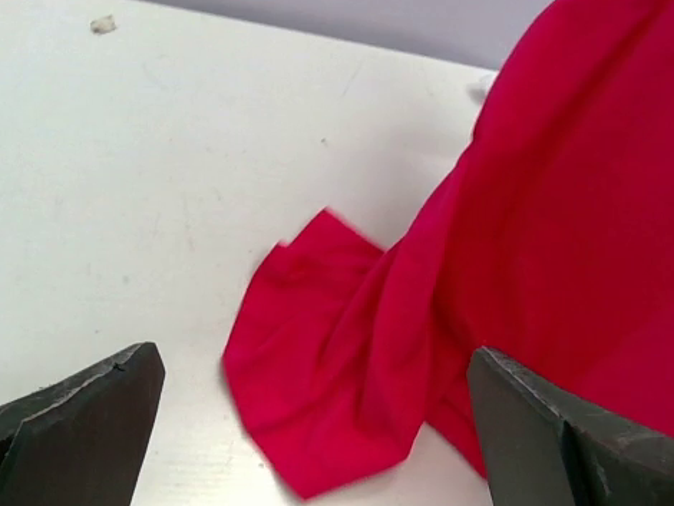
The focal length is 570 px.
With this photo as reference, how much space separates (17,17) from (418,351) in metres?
0.531

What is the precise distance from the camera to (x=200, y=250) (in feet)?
1.687

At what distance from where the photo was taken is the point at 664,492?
0.059 metres

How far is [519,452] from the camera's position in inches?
4.20

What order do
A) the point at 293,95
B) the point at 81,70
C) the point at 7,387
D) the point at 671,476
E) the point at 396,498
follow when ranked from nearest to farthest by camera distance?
the point at 671,476
the point at 7,387
the point at 396,498
the point at 81,70
the point at 293,95

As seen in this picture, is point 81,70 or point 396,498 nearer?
point 396,498

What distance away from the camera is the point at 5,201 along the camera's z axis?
19.12 inches

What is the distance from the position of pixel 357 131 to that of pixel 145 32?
0.847ft

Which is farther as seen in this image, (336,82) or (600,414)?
(336,82)

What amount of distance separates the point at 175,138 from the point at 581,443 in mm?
547

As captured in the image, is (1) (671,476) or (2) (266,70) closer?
(1) (671,476)

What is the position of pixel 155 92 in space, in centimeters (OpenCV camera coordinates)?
(-18.9, -16.6, 59.5)

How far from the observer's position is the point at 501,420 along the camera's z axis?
0.119m

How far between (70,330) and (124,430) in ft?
1.190

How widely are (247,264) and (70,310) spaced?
154 mm

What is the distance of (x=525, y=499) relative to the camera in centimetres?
10.3

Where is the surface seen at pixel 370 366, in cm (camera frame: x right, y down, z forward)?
(2.7, 9.2, 45.4)

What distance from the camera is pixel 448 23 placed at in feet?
2.373

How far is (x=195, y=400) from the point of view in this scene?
44.3 centimetres

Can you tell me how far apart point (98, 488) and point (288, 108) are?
56.5 cm

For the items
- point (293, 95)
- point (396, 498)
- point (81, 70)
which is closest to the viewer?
point (396, 498)

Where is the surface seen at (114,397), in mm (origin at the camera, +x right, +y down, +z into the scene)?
(-48, 31, 118)

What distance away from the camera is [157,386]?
14.8 cm
